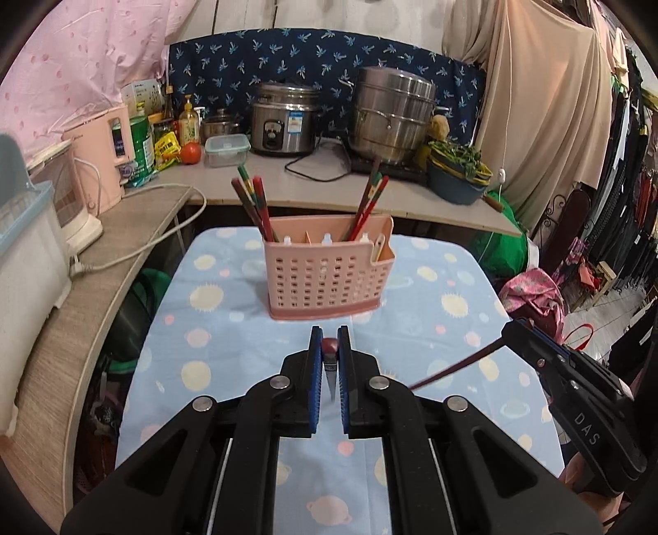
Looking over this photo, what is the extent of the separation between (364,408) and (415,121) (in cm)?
81.4

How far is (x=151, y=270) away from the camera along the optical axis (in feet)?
2.009

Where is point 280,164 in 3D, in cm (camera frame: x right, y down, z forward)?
(-16.3, -33.6, 77.3)

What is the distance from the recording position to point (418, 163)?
0.857 m

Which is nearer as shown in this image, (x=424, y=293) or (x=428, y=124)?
(x=424, y=293)

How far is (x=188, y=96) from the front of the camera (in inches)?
26.83

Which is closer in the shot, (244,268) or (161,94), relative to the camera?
(244,268)

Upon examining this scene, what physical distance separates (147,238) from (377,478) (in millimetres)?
528

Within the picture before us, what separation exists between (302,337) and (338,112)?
1.009 metres

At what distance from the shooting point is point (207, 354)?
31.9 cm

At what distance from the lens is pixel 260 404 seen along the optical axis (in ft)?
0.211

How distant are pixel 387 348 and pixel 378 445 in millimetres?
150

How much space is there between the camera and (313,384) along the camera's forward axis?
0.078 metres

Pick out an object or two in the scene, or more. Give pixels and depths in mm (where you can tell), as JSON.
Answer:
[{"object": "pink perforated basket", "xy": [325, 272], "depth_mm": 334}, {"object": "white bin", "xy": [25, 255]}, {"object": "pink kettle", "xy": [103, 161]}, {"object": "cable", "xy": [136, 255]}, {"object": "dark red chopstick", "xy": [330, 350]}, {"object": "rice cooker", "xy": [284, 124], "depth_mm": 719}]

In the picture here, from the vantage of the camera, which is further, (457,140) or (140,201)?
(457,140)

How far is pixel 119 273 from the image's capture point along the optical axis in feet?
1.023

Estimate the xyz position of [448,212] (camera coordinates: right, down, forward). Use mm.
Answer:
(361, -163, 696)

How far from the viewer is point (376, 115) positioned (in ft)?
2.171
